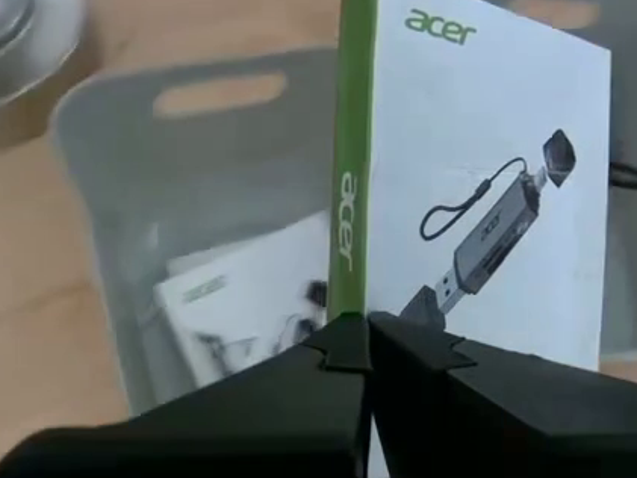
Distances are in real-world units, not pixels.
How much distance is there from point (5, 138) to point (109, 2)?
117 mm

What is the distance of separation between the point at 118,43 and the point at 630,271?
13.42 inches

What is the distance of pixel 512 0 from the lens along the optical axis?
30.1 centimetres

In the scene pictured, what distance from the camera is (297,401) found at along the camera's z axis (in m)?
0.054

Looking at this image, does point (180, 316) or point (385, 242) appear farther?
point (180, 316)

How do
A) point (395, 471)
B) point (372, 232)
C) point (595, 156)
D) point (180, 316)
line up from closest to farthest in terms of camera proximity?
point (395, 471)
point (372, 232)
point (595, 156)
point (180, 316)

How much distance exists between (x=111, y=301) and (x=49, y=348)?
3.5 cm

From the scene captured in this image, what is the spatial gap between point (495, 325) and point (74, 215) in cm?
22.0

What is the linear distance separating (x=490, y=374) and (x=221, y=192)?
0.233 m

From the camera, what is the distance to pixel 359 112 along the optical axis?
0.398ft

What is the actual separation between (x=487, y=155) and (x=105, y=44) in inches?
10.33

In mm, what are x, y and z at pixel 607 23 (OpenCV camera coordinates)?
(172, -128, 291)

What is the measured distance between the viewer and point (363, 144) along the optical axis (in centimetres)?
11.9

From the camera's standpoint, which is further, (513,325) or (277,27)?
(277,27)

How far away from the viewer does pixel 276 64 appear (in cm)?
27.4

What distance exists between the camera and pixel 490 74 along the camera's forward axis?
5.06 inches

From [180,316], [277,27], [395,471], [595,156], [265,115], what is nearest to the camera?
[395,471]

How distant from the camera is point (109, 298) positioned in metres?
0.241

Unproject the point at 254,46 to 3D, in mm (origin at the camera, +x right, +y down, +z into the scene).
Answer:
(-42, -127, 323)

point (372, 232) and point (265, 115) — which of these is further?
point (265, 115)

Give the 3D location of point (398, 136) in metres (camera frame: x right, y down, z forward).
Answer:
(0.020, -0.025, 0.121)

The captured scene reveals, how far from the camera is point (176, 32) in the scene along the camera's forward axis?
12.32 inches

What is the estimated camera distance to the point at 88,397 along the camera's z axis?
0.228m
